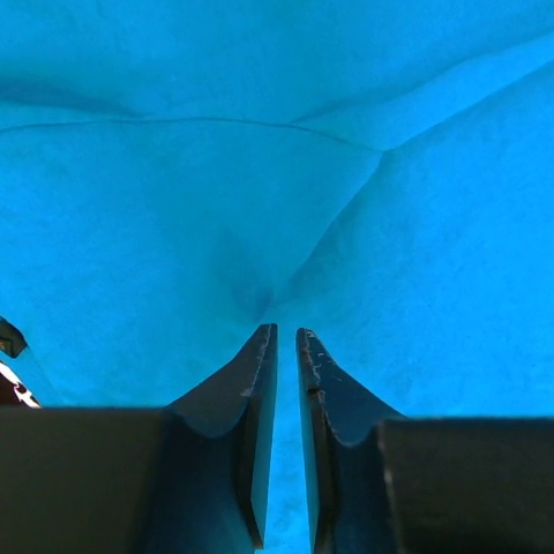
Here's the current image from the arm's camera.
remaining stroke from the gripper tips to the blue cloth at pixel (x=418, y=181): 1.5 in
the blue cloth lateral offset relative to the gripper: right by 1.7 in
